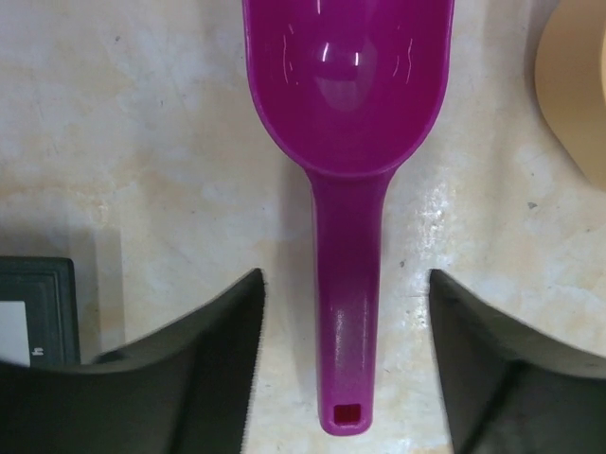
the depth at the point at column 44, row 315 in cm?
14.8 cm

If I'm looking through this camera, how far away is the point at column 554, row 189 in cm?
17.1 cm

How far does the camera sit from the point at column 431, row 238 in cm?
17.2 cm

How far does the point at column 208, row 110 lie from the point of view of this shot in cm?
15.6 cm

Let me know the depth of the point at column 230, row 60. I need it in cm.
15.2 cm

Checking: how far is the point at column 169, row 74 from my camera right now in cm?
15.2 cm

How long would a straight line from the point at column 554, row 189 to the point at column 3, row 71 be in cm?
21.7 cm

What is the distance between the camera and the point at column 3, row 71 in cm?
14.9 cm

